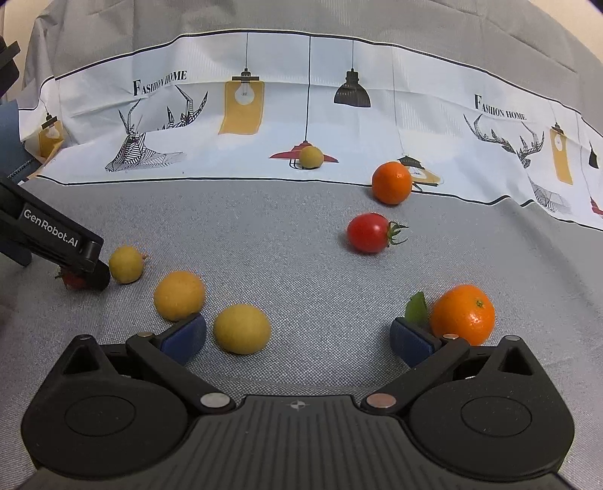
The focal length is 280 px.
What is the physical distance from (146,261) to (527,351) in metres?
0.223

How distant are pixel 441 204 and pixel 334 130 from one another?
0.629 ft

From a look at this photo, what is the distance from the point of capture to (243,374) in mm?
126

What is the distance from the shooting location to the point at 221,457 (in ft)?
0.129

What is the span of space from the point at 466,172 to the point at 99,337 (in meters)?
0.427

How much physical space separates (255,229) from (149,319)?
0.107 metres

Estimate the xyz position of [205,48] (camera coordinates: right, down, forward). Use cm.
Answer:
(-14.7, -31.9, 33.8)

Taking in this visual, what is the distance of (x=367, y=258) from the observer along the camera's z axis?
0.197 meters

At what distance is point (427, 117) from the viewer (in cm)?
38.3

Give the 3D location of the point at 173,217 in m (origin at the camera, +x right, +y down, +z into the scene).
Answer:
(-0.110, -0.031, 0.229)

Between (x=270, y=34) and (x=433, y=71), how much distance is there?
0.277 m

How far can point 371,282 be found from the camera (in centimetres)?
17.8

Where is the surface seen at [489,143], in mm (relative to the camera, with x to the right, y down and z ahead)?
(316, -182, 365)

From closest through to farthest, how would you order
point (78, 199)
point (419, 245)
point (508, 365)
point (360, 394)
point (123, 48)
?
point (508, 365) < point (360, 394) < point (419, 245) < point (78, 199) < point (123, 48)

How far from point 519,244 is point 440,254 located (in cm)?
10.2

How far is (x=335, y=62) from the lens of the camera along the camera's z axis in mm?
370

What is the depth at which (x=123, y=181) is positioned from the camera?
0.941 feet

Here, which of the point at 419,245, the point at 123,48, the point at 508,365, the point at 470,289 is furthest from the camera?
the point at 123,48

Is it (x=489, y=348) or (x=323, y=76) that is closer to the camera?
(x=489, y=348)

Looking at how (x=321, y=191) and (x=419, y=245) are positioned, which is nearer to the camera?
(x=419, y=245)

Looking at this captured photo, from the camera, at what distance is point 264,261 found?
19.1cm

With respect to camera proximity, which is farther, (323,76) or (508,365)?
(323,76)

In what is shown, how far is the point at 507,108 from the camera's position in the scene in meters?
0.375
